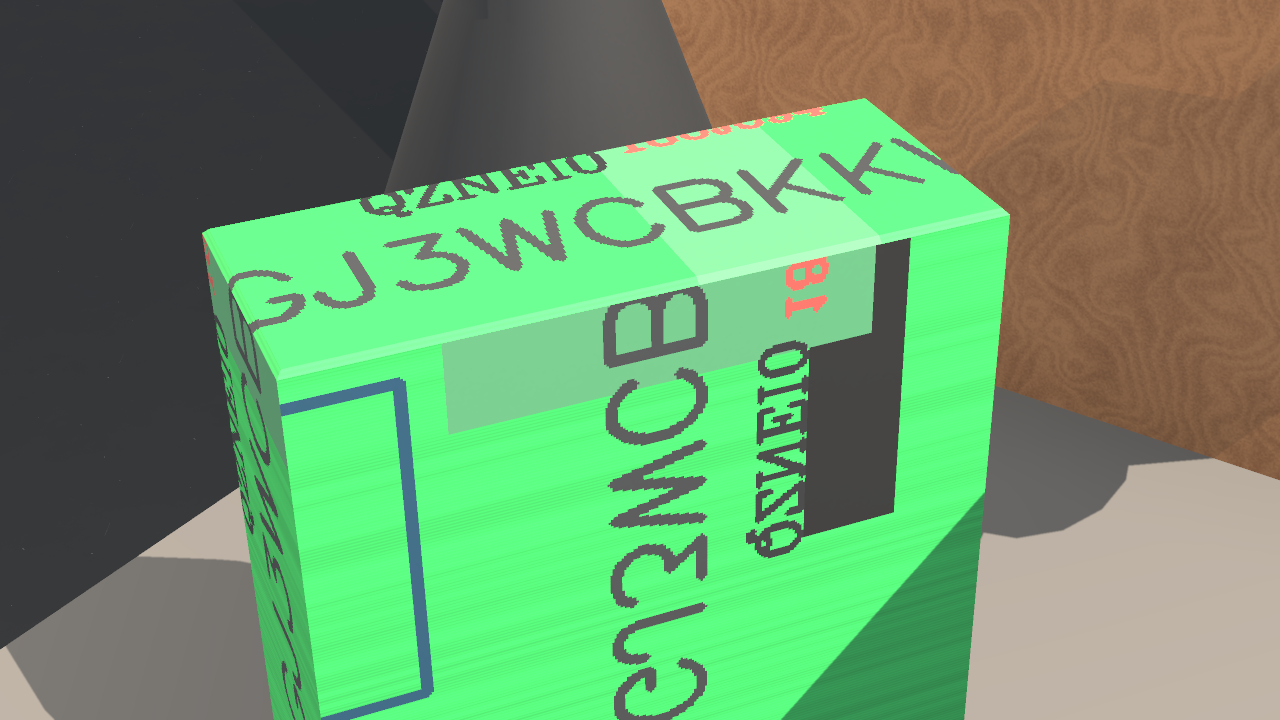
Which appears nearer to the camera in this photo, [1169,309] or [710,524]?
[710,524]

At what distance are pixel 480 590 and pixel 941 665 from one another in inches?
2.93

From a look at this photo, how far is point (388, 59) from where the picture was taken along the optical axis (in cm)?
252.1

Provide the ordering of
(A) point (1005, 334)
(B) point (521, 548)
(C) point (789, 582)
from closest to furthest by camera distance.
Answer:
(B) point (521, 548) < (C) point (789, 582) < (A) point (1005, 334)

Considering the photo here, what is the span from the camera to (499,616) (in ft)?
0.809

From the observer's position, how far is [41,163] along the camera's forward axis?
7.509ft

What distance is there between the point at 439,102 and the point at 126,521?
1.463m

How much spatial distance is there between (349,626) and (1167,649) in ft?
0.857

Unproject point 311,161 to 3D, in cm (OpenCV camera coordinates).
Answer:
(-37.0, -22.3, 228.2)

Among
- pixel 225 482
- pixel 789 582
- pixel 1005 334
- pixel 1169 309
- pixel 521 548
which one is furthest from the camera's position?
pixel 225 482

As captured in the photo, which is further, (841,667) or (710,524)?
(841,667)

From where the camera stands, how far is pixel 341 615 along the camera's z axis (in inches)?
9.33

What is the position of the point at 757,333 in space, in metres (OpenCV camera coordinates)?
(0.014, -0.003, 0.241)

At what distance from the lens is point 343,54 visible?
2537 millimetres

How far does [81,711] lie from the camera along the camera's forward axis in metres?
0.437

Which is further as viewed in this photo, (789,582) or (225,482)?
(225,482)

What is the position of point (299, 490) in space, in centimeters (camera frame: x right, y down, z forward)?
(-3.8, 1.5, 22.6)

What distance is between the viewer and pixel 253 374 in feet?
0.764

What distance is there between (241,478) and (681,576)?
5.9 centimetres

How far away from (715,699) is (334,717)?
0.053 meters

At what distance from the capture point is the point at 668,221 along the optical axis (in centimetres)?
24.6

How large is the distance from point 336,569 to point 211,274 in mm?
41

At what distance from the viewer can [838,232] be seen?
0.243 metres
